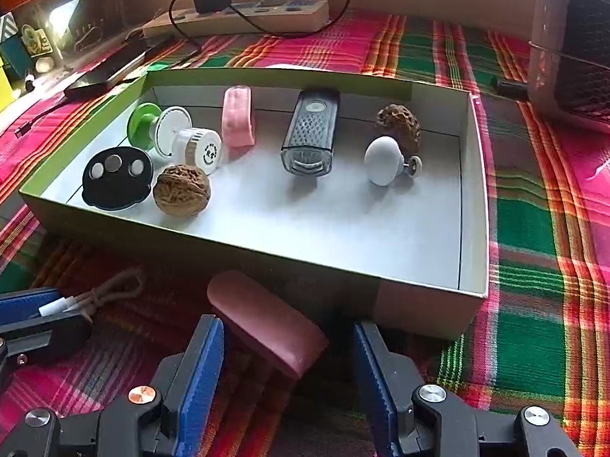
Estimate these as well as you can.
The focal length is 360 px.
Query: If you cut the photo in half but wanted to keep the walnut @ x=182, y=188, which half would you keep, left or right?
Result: Left.
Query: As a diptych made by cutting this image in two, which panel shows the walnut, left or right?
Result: Left.
